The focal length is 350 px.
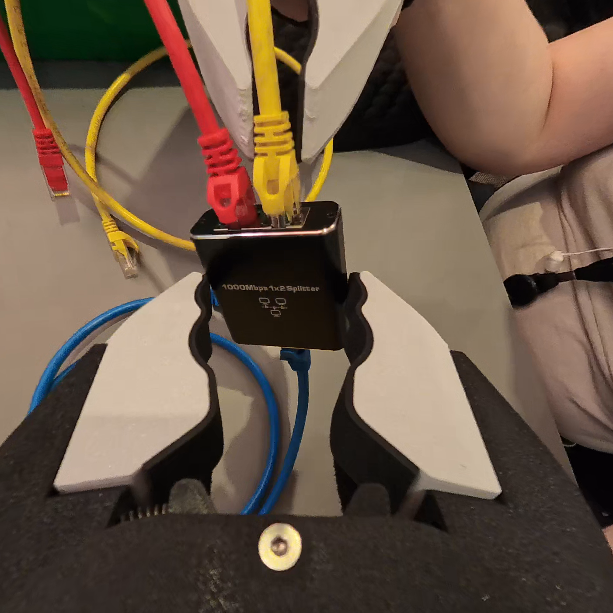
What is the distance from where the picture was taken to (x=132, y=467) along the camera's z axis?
2.40 inches

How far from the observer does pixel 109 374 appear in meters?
0.08

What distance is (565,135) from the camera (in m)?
0.32

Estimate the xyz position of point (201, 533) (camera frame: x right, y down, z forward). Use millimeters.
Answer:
(-15, 32, 50)

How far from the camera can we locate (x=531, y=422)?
0.961 ft

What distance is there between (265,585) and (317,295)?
9.1 cm

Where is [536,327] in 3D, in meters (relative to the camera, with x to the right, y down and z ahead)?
(0.221, 0.020, 0.358)

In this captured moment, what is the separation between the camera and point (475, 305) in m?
0.30

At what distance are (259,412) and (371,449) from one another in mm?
176

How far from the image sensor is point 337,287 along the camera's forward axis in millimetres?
127

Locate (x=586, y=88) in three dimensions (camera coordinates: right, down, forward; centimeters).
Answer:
(22.0, -17.4, 29.1)

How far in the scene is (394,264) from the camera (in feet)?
0.95

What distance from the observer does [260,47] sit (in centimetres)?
9.2

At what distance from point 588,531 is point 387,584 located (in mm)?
36

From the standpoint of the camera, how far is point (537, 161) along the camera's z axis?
33.4cm

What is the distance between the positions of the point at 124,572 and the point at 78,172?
0.23 metres
